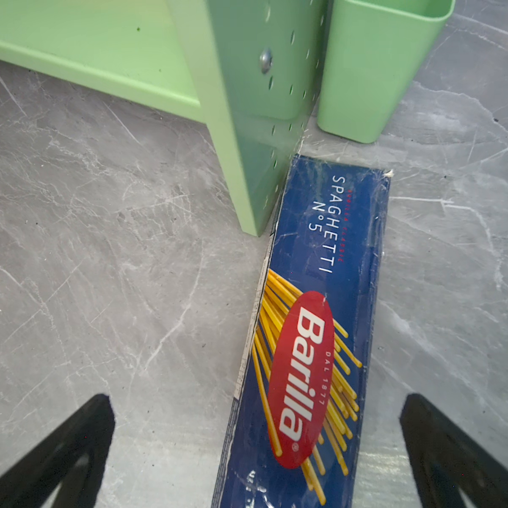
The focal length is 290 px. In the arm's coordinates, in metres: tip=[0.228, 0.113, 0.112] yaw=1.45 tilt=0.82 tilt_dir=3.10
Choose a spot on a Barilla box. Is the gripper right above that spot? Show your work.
Barilla box: pixel (339, 246)
Where the gripper would land: (268, 388)
Offset right in the picture: about 0.045 m
Offset up in the picture: about 0.076 m
Picture right, in the arm's axes = (cos(yaw), sin(yaw)) = (cos(1.45), sin(1.45)) = (0.121, 0.993)
Picture up, in the arm's axes = (-sin(yaw), cos(yaw)) = (-0.993, 0.121)
Move = offset right * picture right + offset up * picture up = 0.045 * (0.121, 0.993) + 0.076 * (-0.993, 0.121) = (-0.070, 0.054) m
New position = tip + move = (0.228, 0.113) + (-0.070, 0.054) = (0.158, 0.167) m
Distance to move = sqrt((-0.070)^2 + 0.054^2) = 0.088 m
Lined up (within 0.02 m)? 0.088 >= 0.02, so no
